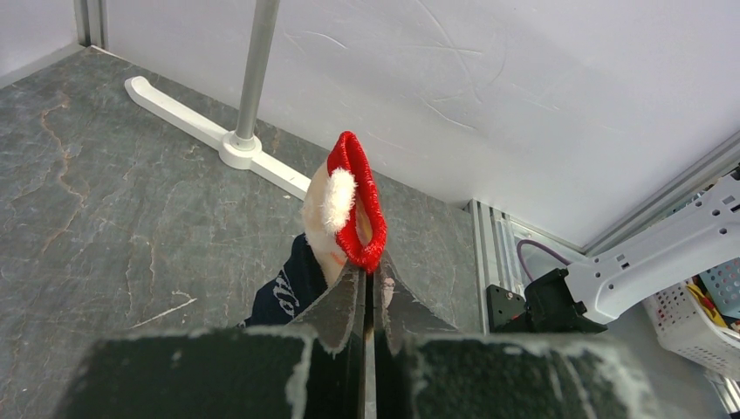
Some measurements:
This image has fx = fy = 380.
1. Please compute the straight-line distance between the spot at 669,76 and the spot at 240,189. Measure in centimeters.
65.5 centimetres
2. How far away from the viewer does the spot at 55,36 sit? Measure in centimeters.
55.4 centimetres
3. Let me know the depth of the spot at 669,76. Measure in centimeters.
56.1 centimetres
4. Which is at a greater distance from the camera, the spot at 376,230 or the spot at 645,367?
the spot at 645,367
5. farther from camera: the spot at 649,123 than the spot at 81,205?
yes
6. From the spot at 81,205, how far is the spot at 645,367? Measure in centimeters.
87.2 centimetres
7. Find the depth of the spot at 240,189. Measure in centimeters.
52.7 centimetres
